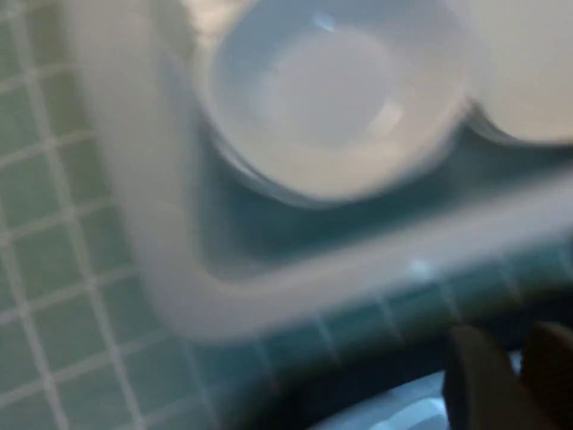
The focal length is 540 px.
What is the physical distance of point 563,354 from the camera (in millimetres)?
97

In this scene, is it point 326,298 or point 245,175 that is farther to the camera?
point 245,175

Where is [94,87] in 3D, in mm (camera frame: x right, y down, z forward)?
(-74, -50, 216)

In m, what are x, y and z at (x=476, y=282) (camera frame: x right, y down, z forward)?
(0.117, 0.042, 0.327)

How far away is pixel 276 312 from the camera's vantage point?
0.188 metres

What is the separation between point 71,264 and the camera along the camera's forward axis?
32.5cm

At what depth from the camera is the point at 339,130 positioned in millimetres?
286

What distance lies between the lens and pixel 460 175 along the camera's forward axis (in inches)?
13.16

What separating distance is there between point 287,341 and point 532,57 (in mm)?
218

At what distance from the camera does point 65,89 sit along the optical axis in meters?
0.341

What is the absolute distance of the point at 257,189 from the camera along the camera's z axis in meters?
0.272

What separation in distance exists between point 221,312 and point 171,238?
0.034 metres

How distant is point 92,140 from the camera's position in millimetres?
336

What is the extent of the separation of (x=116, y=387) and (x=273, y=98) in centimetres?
18.6

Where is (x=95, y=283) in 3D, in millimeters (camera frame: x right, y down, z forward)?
(-112, 41, 323)

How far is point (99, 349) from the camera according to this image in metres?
0.318

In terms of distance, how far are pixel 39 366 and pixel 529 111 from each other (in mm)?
313

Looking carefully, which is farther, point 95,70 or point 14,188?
point 14,188

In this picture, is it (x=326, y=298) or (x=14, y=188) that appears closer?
(x=326, y=298)

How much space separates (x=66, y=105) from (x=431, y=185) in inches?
9.03

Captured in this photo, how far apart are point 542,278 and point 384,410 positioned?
12.7cm
